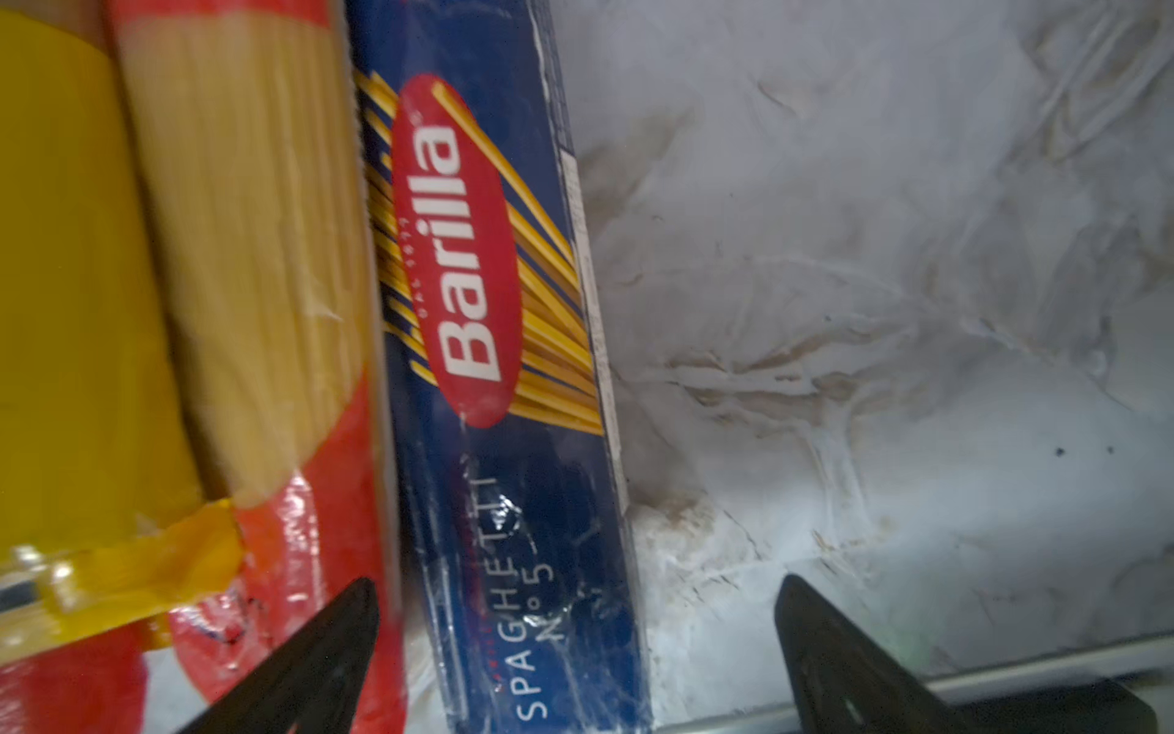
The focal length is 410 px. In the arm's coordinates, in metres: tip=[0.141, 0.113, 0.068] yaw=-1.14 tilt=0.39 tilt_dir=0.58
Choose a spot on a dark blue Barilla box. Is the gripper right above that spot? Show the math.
Dark blue Barilla box: pixel (509, 414)
Spot straight below the gripper: (577, 560)
Offset right in the image ≈ -0.017 m
Offset up in the image ≈ 0.037 m
Image right, in the arm's axes = (cos(yaw), sin(yaw)) = (cos(-1.14), sin(-1.14)) = (0.418, -0.909)
Image up, in the arm's axes = (-sin(yaw), cos(yaw)) = (0.909, 0.418)
Move = offset right × image right + offset up × image up = -0.017 × (0.418, -0.909) + 0.037 × (0.909, 0.418) = (0.027, 0.031) m
Target = tip + move = (0.141, 0.113) + (0.027, 0.031) = (0.168, 0.144) m
Distance to move = √(0.027² + 0.031²) = 0.041 m
Lined up (within 0.02 m)? 0.041 ≥ 0.02, so no
